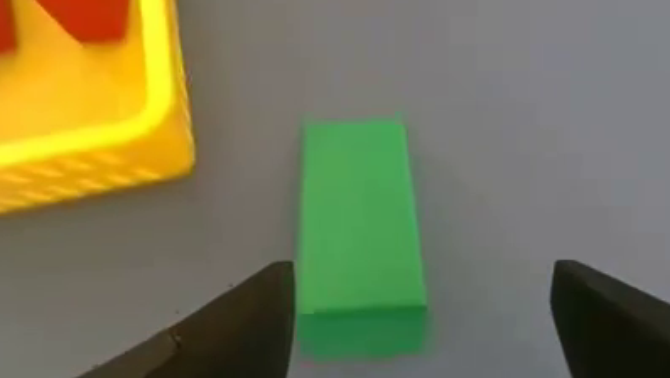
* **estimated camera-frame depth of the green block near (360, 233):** 131 mm
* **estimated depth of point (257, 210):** 154 mm
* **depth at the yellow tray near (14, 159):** 104 mm
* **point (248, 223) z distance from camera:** 154 mm
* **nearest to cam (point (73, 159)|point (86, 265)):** point (73, 159)
